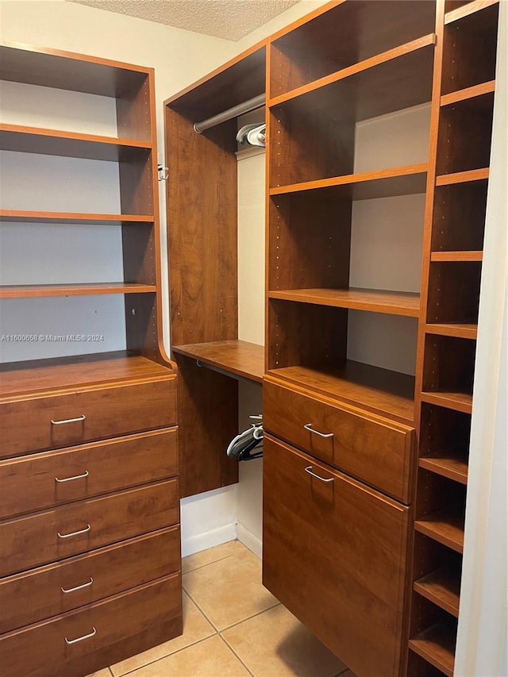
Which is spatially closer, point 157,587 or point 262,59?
point 262,59

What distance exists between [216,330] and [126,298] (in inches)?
17.8

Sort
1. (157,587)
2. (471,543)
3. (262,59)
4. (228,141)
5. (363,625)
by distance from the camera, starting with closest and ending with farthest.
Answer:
(471,543) < (363,625) < (262,59) < (157,587) < (228,141)

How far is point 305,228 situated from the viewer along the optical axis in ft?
5.54

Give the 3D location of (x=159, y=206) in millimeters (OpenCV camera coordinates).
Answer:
(-381, -529, 2012)

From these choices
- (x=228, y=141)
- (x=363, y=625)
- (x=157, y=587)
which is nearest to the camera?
(x=363, y=625)

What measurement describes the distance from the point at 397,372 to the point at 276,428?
442 millimetres

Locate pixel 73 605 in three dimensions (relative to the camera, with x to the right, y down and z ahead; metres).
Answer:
(-0.63, 0.93, 1.74)

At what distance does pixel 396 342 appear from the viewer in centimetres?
168

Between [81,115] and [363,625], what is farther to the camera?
[81,115]

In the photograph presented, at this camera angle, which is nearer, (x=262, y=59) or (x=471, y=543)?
(x=471, y=543)

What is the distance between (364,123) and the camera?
5.61 ft

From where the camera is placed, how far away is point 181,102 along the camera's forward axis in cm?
211

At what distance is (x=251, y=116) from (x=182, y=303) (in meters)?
0.89

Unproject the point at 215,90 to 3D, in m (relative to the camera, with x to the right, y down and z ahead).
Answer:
(-0.15, -0.96, 1.94)

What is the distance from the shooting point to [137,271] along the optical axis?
81.6 inches

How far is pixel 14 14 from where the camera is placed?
187 centimetres

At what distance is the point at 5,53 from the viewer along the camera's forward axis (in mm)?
1646

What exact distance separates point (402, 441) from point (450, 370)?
0.21 metres

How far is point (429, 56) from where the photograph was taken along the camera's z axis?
112 centimetres

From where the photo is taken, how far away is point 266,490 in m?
1.71

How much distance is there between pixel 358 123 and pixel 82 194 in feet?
3.74

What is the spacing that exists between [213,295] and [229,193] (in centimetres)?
49
